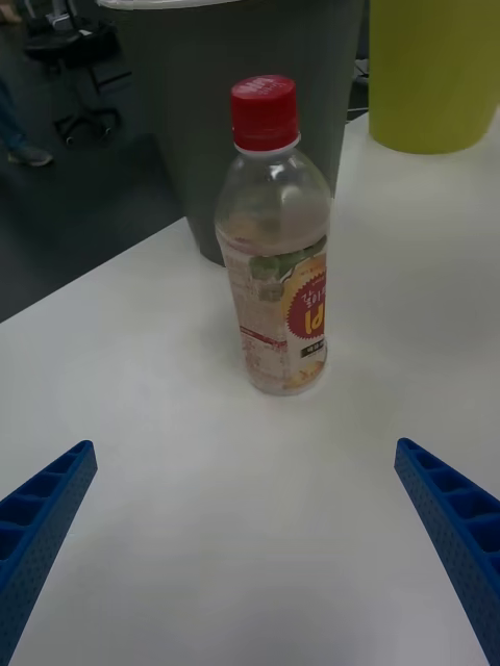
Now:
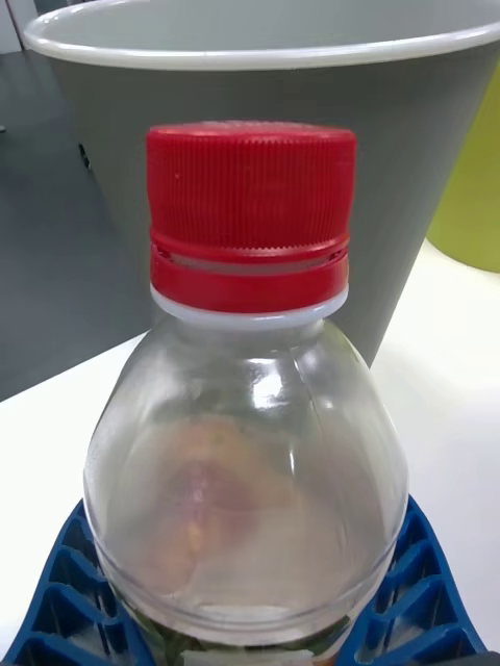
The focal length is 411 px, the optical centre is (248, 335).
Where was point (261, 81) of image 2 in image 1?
[233, 5]
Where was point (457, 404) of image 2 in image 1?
[392, 235]
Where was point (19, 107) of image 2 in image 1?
out of view
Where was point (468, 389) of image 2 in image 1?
[399, 226]
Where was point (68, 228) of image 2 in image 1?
[56, 203]
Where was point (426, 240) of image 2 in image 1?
[372, 139]
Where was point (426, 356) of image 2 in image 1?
[371, 211]
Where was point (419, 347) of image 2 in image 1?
[365, 207]
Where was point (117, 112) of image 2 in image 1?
[158, 34]
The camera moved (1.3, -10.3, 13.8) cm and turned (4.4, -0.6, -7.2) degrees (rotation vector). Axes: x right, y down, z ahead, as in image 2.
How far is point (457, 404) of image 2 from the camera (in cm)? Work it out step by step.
Match in image 1: (392, 235)
Lens distortion: small
Without the rotation = (392, 235) rotated by (-4.4, 0.6, 7.2) degrees = (404, 286)
Parallax in y = 286 − 404 = -118 px
Pixels from centre = 286 − 335 = -49 px
Depth = (focal length × move down − pixels from centre × move ahead) / parallax = (411 × (-10.3) − (-49) × 13.8) / (-118) = (-4233.3 − (-676.2)) / (-118) = -3557.1 / (-118) = 30.1 cm
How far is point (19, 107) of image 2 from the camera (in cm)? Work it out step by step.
Match in image 1: out of view, so can't triangulate
Depth ≈ 355.5 cm
